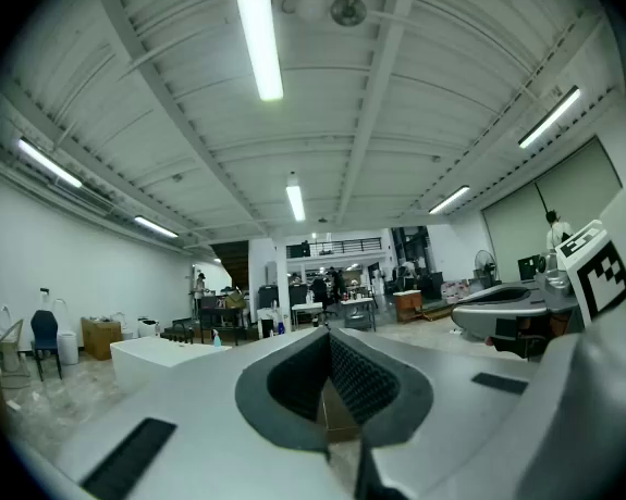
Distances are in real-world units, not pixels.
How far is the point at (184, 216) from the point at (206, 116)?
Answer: About 2.81 metres
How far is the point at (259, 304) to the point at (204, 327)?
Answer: About 1.63 metres
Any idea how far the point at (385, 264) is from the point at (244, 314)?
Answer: About 4.57 metres
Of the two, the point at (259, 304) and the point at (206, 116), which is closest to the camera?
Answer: The point at (206, 116)
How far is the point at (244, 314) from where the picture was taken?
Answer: About 4.07 metres
